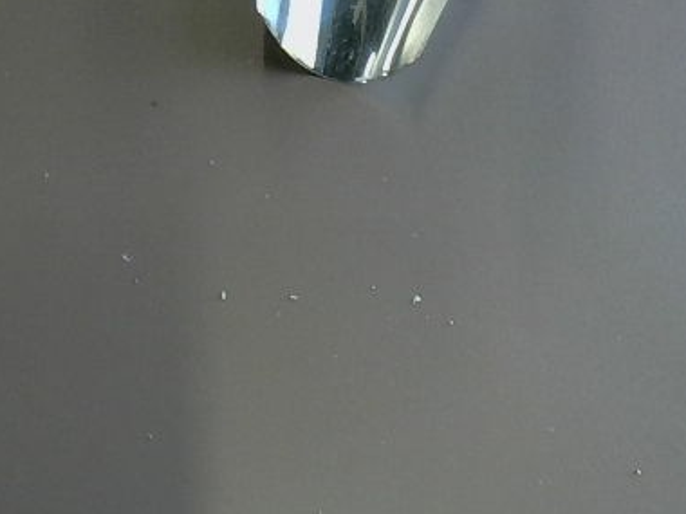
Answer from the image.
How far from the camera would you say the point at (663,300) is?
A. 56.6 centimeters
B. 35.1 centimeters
B

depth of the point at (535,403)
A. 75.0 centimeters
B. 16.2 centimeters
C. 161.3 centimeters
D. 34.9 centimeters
D

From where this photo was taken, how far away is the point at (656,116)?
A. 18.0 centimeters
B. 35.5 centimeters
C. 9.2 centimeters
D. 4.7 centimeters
B

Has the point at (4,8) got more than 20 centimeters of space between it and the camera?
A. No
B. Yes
B

